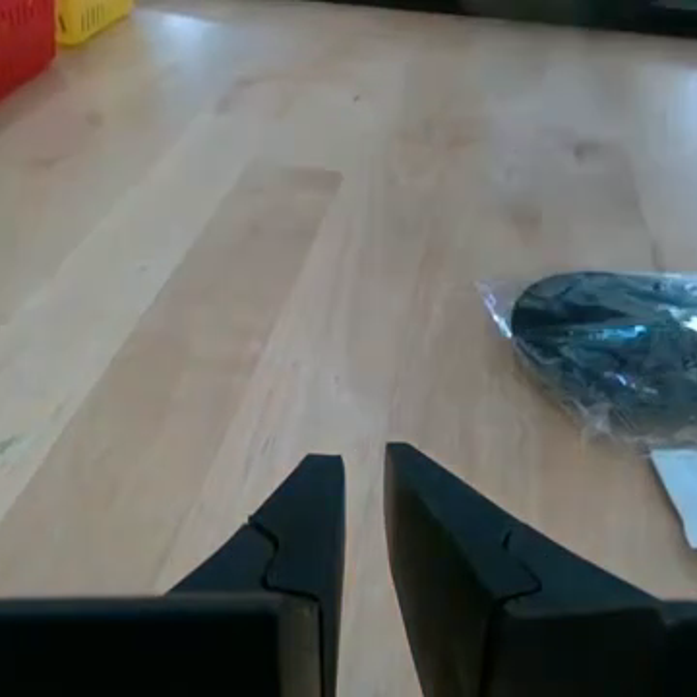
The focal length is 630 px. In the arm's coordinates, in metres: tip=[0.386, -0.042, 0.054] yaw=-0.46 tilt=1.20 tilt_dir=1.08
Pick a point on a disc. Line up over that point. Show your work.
Disc: pixel (653, 349)
Where the gripper would land: (325, 629)
Gap right in the picture ≈ 0.108 m
Gap up in the picture ≈ 0.085 m
Picture right, in the arm's axes = (cos(yaw), sin(yaw)) = (cos(-0.46), sin(-0.46)) = (0.896, -0.444)
Picture up, in the arm's axes = (-sin(yaw), cos(yaw)) = (0.444, 0.896)
Move = gap right * picture right + gap up * picture up = 0.108 * (0.896, -0.444) + 0.085 * (0.444, 0.896) = (0.135, 0.028) m
New position = tip + move = (0.386, -0.042) + (0.135, 0.028) = (0.521, -0.014) m
Length of the move = sqrt(0.135^2 + 0.028^2) = 0.138 m
Lined up before moving (within 0.02 m)? 0.138 >= 0.02, so no
